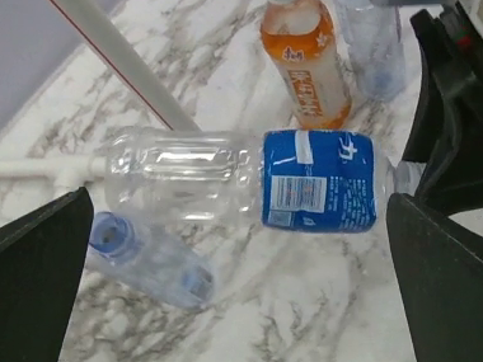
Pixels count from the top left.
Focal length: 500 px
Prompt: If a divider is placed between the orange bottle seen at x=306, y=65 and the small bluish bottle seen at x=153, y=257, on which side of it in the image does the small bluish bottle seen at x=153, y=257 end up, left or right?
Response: left

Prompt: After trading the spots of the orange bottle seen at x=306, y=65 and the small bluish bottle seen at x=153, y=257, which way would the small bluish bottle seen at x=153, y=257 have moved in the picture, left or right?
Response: right

